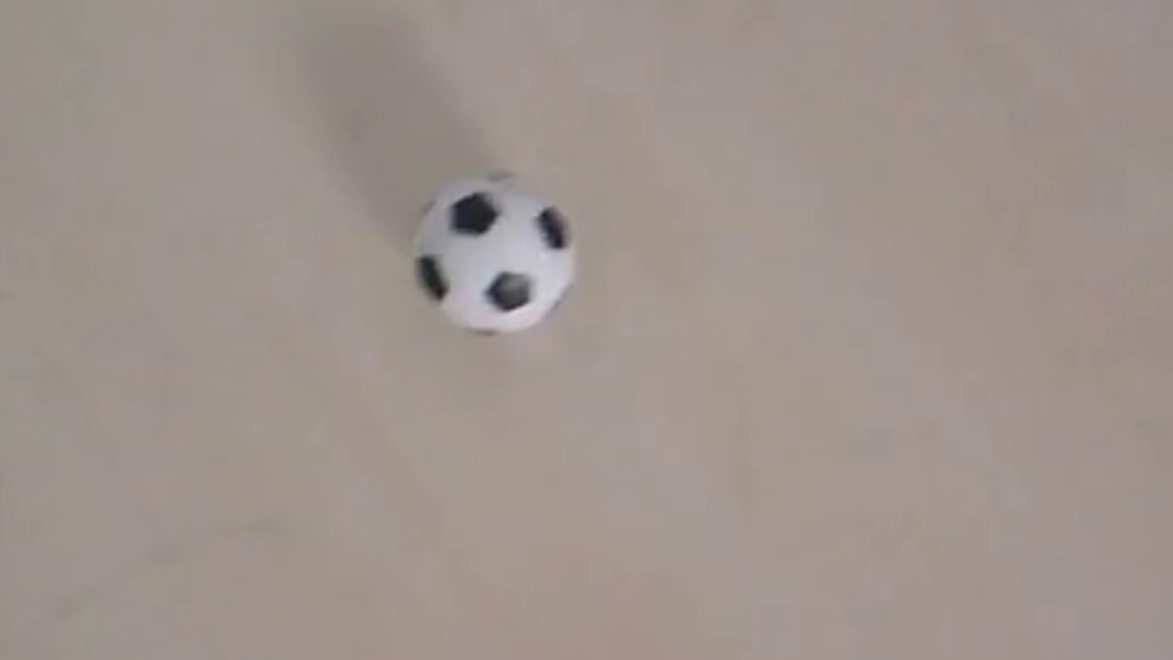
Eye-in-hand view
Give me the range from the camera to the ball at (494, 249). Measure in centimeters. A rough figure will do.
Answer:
30 centimetres
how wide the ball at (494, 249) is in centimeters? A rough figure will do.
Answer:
3 centimetres
